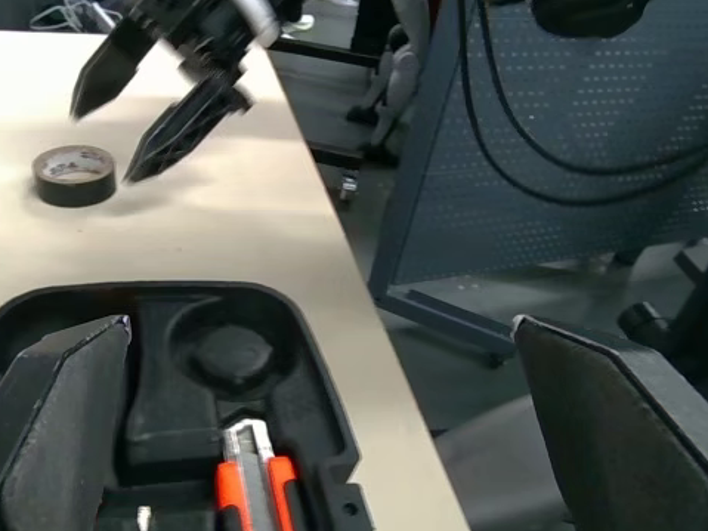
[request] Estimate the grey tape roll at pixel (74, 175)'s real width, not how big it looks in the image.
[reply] The grey tape roll at pixel (74, 175): about 1.9 inches.
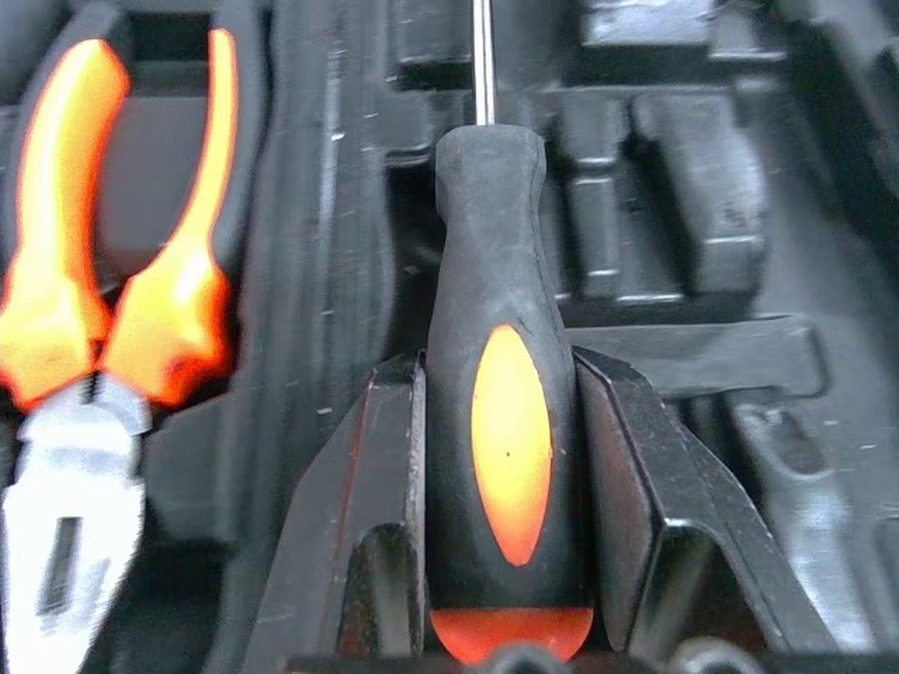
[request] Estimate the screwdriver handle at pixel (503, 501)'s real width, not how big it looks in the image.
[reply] The screwdriver handle at pixel (503, 501): about 0.8 inches.
